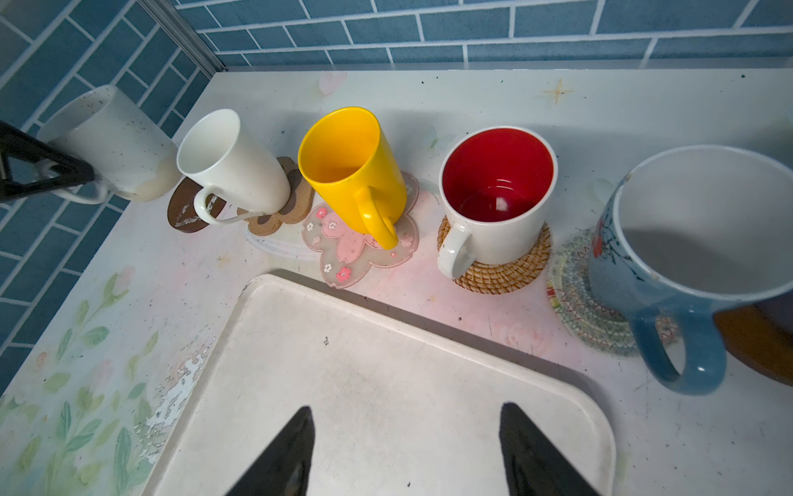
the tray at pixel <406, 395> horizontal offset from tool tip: right 0.004 m
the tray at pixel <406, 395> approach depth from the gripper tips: 0.113 m
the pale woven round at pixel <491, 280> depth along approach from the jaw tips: 0.169 m
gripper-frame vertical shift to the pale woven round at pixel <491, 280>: down 0.050 m
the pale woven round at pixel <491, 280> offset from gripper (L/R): right 0.086 m
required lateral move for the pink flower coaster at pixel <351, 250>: left
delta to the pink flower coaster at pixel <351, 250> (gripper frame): left 0.060 m, down 0.053 m and forward 0.235 m
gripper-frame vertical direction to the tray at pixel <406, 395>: down
